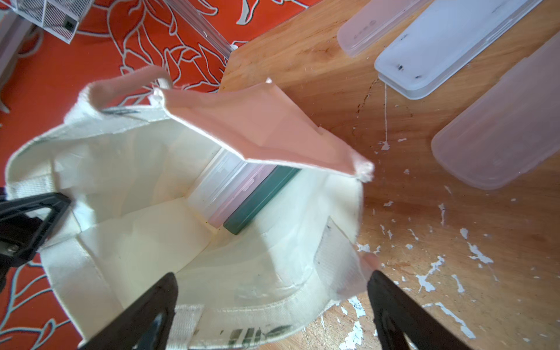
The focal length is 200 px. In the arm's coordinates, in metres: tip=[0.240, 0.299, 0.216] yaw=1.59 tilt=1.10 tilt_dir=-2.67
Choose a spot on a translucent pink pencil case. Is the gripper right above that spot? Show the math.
Translucent pink pencil case: pixel (502, 136)
Where the gripper would land: (384, 279)
Error right in the picture ≈ 0.137 m
Error up in the picture ≈ 0.118 m
Picture right, in the arm's axes = (cos(yaw), sin(yaw)) = (cos(1.59), sin(1.59)) = (-0.019, 1.000)
Picture up, in the arm's axes = (-sin(yaw), cos(yaw)) = (-1.000, -0.019)
Move = error right * picture right + error up * picture up = 0.137 * (-0.019, 1.000) + 0.118 * (-1.000, -0.019) = (-0.121, 0.135) m
Target = tip + move = (0.240, 0.299) + (-0.121, 0.135) = (0.119, 0.434) m
Distance to move = sqrt((-0.121)^2 + 0.135^2) = 0.181 m
Lined up (within 0.02 m)? 0.181 >= 0.02, so no
